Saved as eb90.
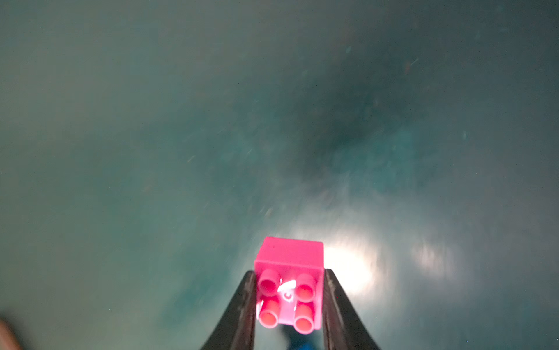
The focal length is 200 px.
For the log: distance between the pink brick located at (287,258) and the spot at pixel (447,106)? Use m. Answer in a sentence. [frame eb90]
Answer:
Taking depth into account, the pink brick located at (287,258) and the spot at pixel (447,106) are 0.131 m apart.
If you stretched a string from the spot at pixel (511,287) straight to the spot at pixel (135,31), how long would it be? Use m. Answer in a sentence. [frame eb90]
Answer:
The spot at pixel (511,287) and the spot at pixel (135,31) are 0.346 m apart.
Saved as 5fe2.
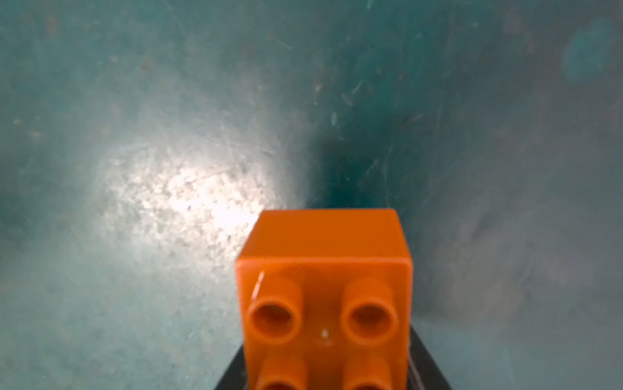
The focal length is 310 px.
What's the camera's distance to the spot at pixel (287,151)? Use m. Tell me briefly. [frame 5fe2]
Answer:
The spot at pixel (287,151) sits 0.093 m from the camera.
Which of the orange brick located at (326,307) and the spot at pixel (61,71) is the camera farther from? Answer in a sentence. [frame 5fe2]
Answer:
Of the pair the orange brick located at (326,307) and the spot at pixel (61,71), the one farther out is the spot at pixel (61,71).
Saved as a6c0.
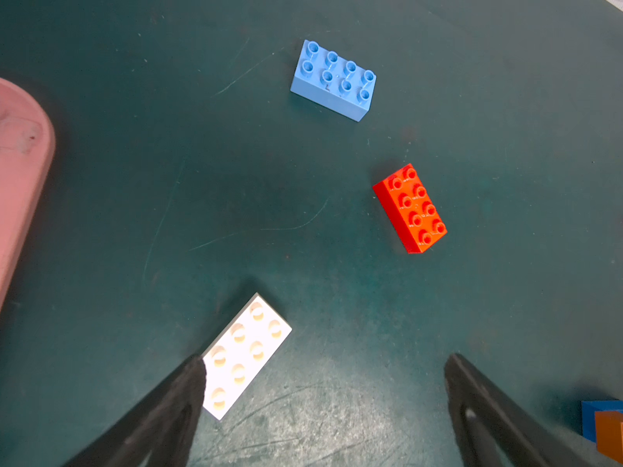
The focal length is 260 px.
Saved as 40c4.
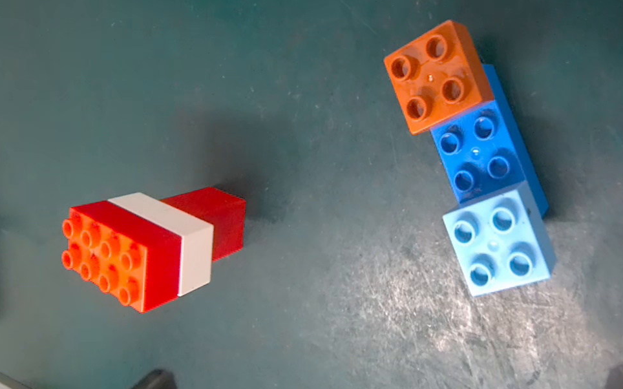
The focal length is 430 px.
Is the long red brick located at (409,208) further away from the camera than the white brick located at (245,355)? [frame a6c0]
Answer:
yes
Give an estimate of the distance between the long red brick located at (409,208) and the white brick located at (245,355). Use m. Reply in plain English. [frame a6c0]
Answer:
Straight-line distance, the long red brick located at (409,208) to the white brick located at (245,355): 0.153 m.
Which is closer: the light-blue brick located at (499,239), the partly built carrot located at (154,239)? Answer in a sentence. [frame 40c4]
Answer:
When the light-blue brick located at (499,239) and the partly built carrot located at (154,239) are compared by distance to the camera, the closer is the light-blue brick.
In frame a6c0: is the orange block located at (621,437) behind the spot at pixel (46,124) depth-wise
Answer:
yes
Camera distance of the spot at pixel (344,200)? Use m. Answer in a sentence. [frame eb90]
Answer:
Measured from the camera, the spot at pixel (344,200) is 0.153 m away.
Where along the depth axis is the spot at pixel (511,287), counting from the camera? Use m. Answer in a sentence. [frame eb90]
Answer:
From the lens, the spot at pixel (511,287) is about 0.135 m away.
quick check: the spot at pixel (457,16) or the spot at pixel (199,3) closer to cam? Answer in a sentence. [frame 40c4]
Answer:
Weighing the spot at pixel (457,16) against the spot at pixel (199,3) for camera distance, the nearer is the spot at pixel (457,16).
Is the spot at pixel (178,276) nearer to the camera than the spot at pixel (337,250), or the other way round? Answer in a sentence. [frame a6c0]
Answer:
The spot at pixel (337,250) and the spot at pixel (178,276) differ in depth, and the closer of them is the spot at pixel (178,276).
